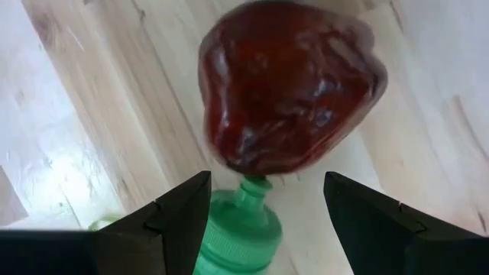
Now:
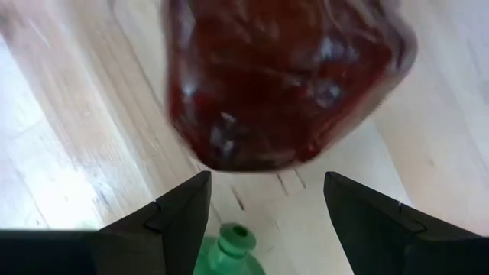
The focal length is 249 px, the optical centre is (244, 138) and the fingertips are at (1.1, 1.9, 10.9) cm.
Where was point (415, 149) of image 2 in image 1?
[389, 151]
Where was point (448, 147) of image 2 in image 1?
[414, 151]
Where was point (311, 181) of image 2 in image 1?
[305, 174]
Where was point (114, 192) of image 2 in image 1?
[135, 180]
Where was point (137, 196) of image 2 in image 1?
[154, 184]
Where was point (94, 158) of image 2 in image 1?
[117, 149]
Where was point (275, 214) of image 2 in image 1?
[274, 203]
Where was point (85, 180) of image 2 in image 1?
[107, 168]
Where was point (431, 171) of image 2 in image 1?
[401, 169]
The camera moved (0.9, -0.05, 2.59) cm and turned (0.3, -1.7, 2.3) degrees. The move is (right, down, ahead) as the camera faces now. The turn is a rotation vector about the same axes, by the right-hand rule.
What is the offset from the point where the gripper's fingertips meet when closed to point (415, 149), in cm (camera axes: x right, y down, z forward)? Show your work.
In image 1: (389, 151)
Lens distortion: small
Without the rotation = (389, 151) rotated by (-0.3, 1.7, -2.3) degrees = (400, 146)
Parallax in x = 400 − 415 = -15 px
Pixels from centre = 400 − 244 = 156 px
Depth = (focal length × move right − pixels from centre × move ahead) / parallax = (249 × 0.9 − 156 × 2.59) / (-15) = (224.1 − 404.04) / (-15) = -179.94 / (-15) = 12.0 cm
Right of the camera = (x − centre x) × depth / focal length = (415 − 244) × 12.0 / 249 = 8.2 cm
Down from the camera = (y − centre y) × depth / focal length = (149 − 138) × 12.0 / 249 = 0.5 cm
Offset = (right, down, depth) − fingertips = (8.2, 0.5, 12.0) − (1.1, 1.9, 10.9) = (7.1, -1.4, 1.1) cm
Between the fingers? no
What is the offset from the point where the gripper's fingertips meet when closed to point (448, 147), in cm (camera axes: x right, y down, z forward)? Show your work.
In image 1: (414, 151)
Lens distortion: small
Without the rotation = (414, 151) rotated by (-0.3, 1.7, -2.3) degrees = (426, 145)
Parallax in x = 426 − 448 = -22 px
Pixels from centre = 426 − 244 = 182 px
Depth = (focal length × move right − pixels from centre × move ahead) / parallax = (249 × 0.9 − 182 × 2.59) / (-22) = (224.1 − 471.38) / (-22) = -247.28 / (-22) = 11.2 cm
Right of the camera = (x − centre x) × depth / focal length = (448 − 244) × 11.2 / 249 = 9.2 cm
Down from the camera = (y − centre y) × depth / focal length = (147 − 138) × 11.2 / 249 = 0.4 cm
Offset = (right, down, depth) − fingertips = (9.2, 0.4, 11.2) − (1.1, 1.9, 10.9) = (8.1, -1.5, 0.3) cm
Between the fingers? no
